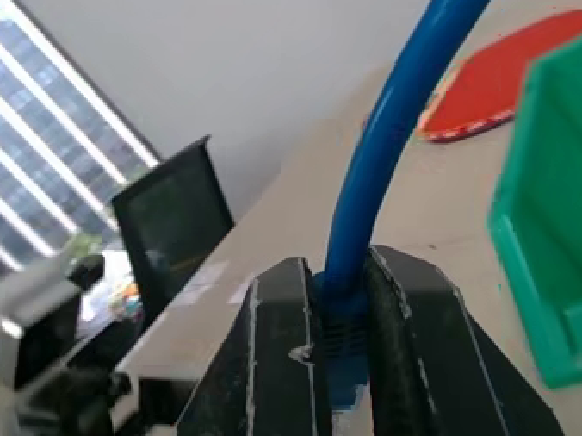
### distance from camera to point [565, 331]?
The camera is 24.0 centimeters from point [565, 331].

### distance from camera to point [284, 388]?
The camera is 6.6 centimeters from point [284, 388].

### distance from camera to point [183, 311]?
The camera is 67.3 centimeters from point [183, 311].

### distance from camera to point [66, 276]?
The camera is 29.2 centimeters from point [66, 276].

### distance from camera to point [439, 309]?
The camera is 7.7 centimeters from point [439, 309].

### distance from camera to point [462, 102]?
The camera is 55.8 centimeters from point [462, 102].

